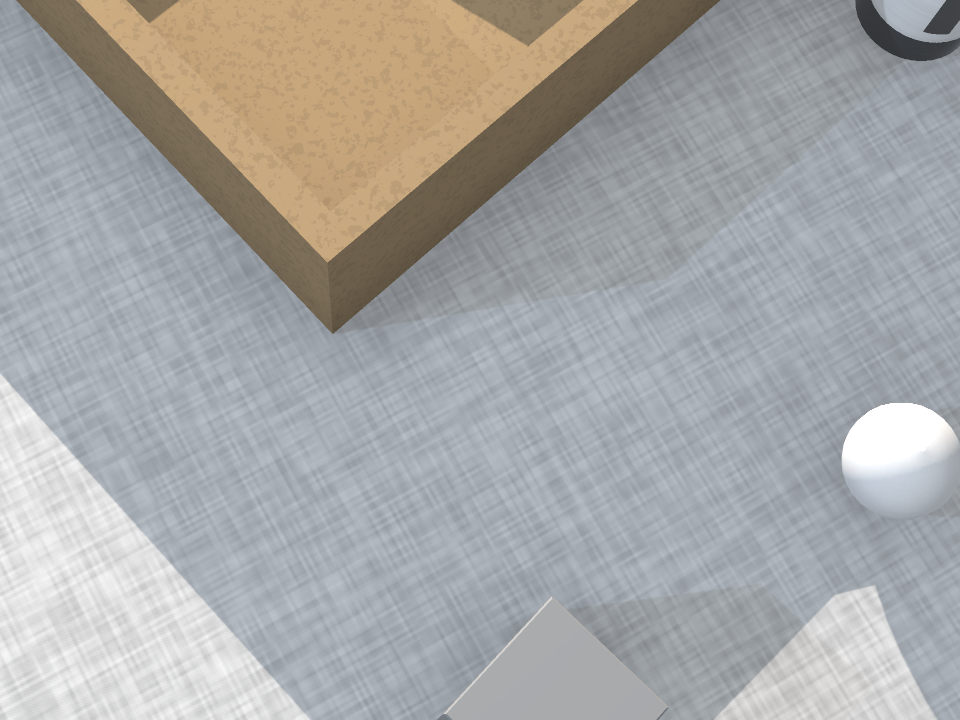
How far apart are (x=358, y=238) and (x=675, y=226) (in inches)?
5.54

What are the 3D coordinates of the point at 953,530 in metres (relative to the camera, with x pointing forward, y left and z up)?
(0.523, -0.166, -0.060)

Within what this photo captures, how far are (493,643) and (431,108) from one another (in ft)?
0.641

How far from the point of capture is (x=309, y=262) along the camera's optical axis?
474mm

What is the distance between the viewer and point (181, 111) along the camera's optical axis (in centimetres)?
46.5

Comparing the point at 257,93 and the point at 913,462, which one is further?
the point at 257,93

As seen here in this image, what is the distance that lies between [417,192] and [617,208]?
10.6 centimetres

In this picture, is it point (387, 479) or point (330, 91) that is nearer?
point (387, 479)

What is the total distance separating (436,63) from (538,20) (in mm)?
43

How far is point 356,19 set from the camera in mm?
557

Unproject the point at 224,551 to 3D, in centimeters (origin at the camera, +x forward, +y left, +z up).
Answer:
(50.2, 8.6, -6.5)

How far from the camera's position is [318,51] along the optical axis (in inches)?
21.74

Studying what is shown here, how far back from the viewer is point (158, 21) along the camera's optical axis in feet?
1.807

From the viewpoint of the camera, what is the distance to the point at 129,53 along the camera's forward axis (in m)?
0.468

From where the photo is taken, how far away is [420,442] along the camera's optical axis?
0.517 metres

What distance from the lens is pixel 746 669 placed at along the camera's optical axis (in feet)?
1.654

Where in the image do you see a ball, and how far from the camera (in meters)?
(901,461), 0.488 meters
